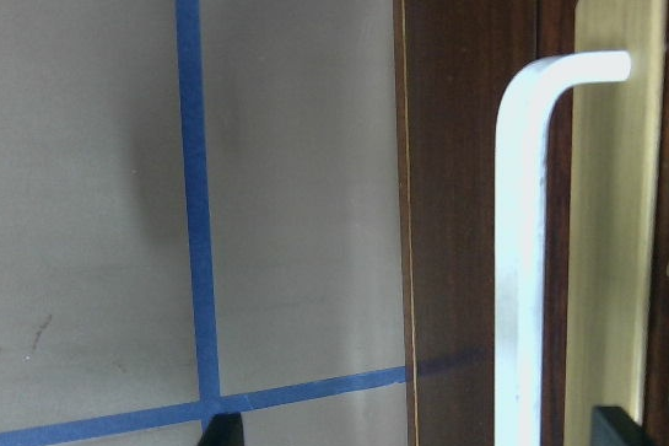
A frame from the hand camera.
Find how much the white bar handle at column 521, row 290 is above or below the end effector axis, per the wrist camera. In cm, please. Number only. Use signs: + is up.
+4.0
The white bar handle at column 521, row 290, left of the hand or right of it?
right
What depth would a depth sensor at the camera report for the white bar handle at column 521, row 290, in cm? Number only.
14.8
